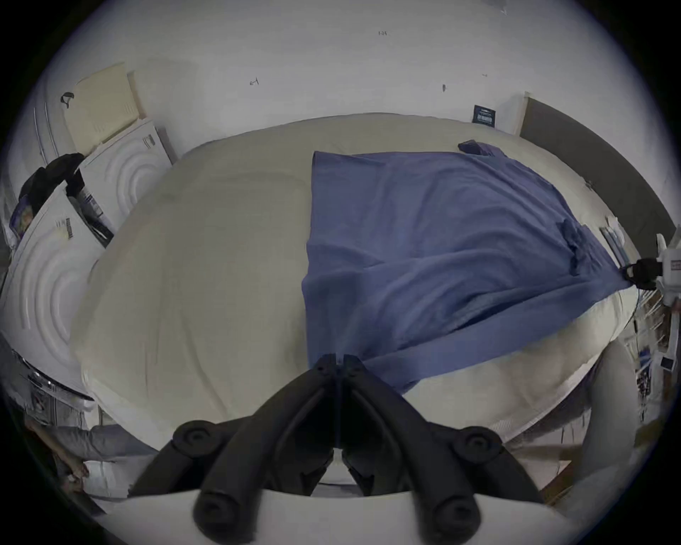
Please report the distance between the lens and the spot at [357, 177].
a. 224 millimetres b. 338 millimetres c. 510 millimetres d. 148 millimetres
b
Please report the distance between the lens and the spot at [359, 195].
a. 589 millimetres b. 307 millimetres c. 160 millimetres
b
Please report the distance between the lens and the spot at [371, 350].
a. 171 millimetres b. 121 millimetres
a
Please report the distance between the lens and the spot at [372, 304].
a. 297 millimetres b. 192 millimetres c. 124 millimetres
b
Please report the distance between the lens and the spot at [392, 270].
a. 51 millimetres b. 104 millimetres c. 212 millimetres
c
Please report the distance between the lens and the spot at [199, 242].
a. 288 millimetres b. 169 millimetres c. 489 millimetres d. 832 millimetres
a
